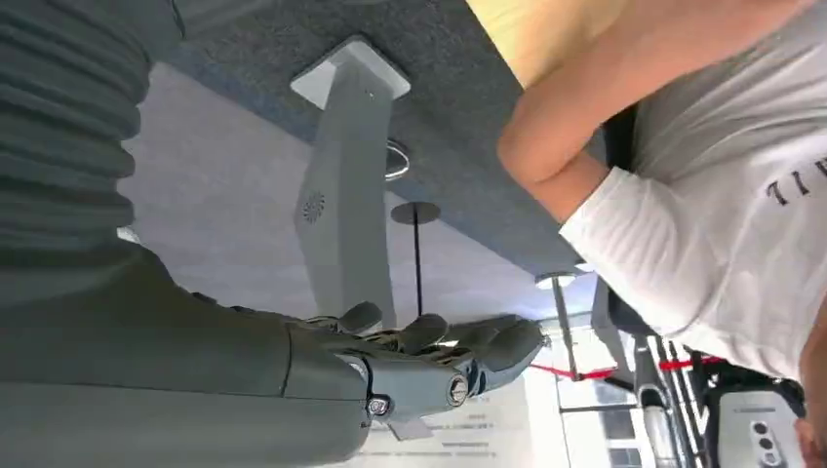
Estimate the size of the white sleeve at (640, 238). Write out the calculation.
Real size ≈ 19.4 cm
Opposite edges: (594, 191), (707, 307)
Size in pixels = sqrt((707 - 594)^2 + (307 - 191)^2) = 162 px
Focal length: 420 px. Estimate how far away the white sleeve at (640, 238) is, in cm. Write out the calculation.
Depth = focal length * real size / size in pixels = 420 * 19.4 / 162 = 50.3 cm
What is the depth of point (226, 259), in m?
2.956
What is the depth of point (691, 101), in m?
0.580
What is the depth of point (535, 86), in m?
0.437
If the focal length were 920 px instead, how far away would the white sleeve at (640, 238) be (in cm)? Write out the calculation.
Depth = focal length * real size / size in pixels = 920 * 19.4 / 162 = 110.2 cm
